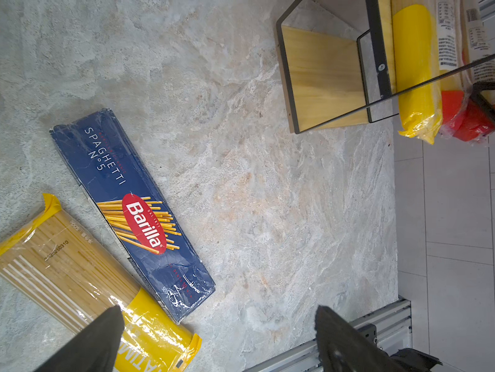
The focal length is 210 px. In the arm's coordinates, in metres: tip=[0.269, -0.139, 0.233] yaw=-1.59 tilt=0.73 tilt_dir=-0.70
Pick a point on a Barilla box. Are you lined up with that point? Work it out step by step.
Barilla box: at (97, 151)
Where the gripper would land if it went straight down: (146, 247)
Gap right in the picture ≈ -0.058 m
Gap up in the picture ≈ 0.109 m
Picture right, in the arm's axes = (cos(yaw), sin(yaw)) = (cos(-1.59), sin(-1.59)) = (-0.019, -1.000)
Picture up, in the arm's axes = (-sin(yaw), cos(yaw)) = (1.000, -0.019)
Move = gap right * picture right + gap up * picture up = -0.058 * (-0.019, -1.000) + 0.109 * (1.000, -0.019) = (0.110, 0.056) m
Goal = tip + move = (0.269, -0.139) + (0.110, 0.056) = (0.379, -0.083) m
Distance to move = sqrt(0.110^2 + 0.056^2) = 0.123 m
Lined up (within 0.02 m)? 0.123 >= 0.02, so no
